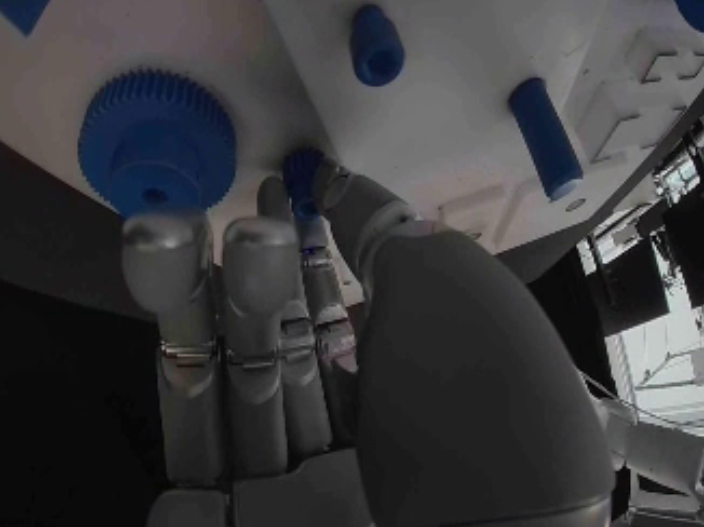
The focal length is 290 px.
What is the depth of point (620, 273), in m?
1.263
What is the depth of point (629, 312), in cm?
119.4
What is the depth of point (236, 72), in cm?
8.0
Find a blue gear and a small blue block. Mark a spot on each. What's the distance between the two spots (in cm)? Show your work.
Blue gear: pixel (150, 137), depth ≈ 7.0 cm
Small blue block: pixel (560, 169), depth ≈ 8.9 cm
Offset in the image plane ≈ 13.7 cm
Depth offset = 8.9 − 7.0 = 1.9 cm
Total distance = √(offset in the image plane² + depth offset²) = √(13.7² + 1.9²) = 13.8 cm
